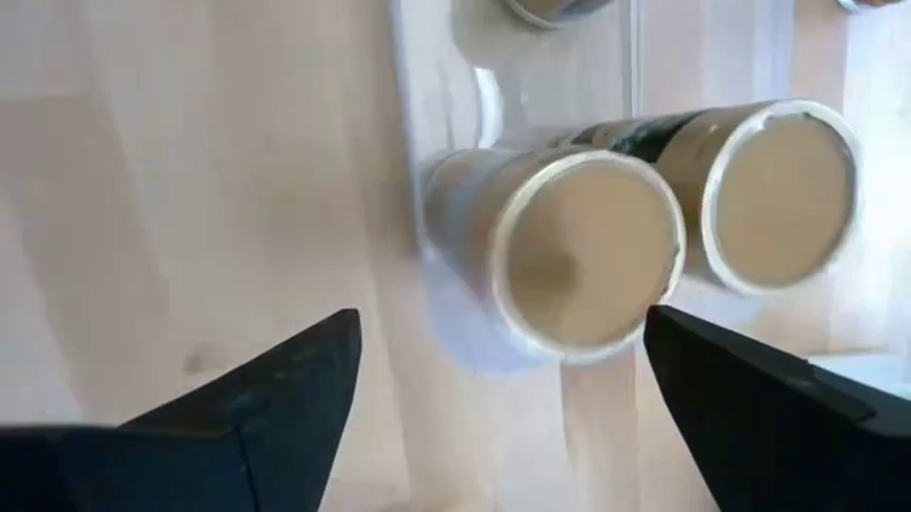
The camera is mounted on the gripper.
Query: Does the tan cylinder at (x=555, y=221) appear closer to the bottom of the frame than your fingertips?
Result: No
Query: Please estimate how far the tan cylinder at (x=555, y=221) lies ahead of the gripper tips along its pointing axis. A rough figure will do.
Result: 0.02 metres
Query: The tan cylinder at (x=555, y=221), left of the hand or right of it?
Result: Right
